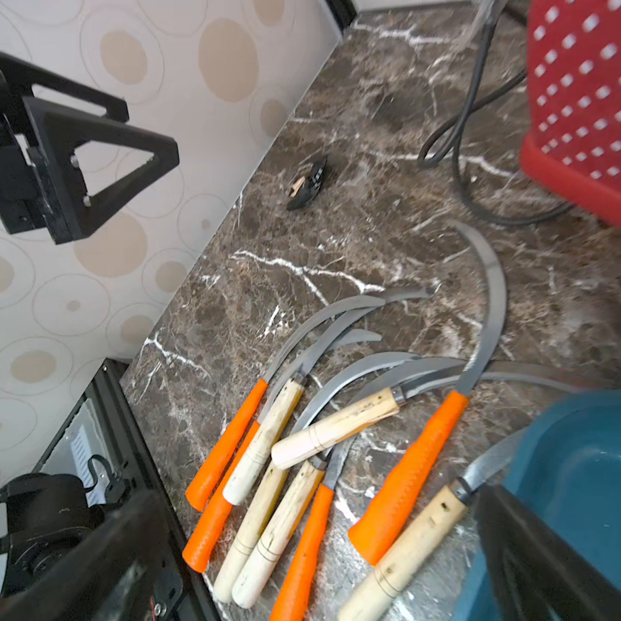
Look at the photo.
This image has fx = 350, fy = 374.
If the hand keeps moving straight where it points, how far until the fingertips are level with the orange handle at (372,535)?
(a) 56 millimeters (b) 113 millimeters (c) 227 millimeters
(b)

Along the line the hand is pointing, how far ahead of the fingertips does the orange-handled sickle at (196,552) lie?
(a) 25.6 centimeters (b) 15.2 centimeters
(b)

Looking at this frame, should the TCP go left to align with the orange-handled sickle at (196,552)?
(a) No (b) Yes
(b)

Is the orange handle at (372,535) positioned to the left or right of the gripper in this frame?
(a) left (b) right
(b)

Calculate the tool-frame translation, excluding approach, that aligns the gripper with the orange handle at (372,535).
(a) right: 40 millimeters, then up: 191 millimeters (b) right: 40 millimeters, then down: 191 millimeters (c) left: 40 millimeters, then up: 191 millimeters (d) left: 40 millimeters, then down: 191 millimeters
(b)

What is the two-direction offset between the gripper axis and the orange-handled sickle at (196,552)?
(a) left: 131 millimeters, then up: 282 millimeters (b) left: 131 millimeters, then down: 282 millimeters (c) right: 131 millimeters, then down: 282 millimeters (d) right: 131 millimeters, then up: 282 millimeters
(b)

